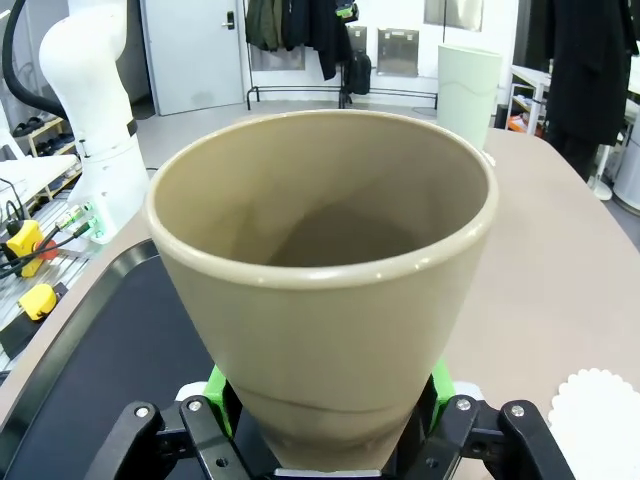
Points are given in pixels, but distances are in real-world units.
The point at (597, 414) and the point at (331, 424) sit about 0.211 m from each other.
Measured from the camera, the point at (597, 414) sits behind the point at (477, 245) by 0.112 m.
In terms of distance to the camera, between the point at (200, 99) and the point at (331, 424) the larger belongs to the point at (200, 99).
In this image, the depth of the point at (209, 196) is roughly 0.098 m.
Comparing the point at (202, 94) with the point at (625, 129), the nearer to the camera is the point at (625, 129).
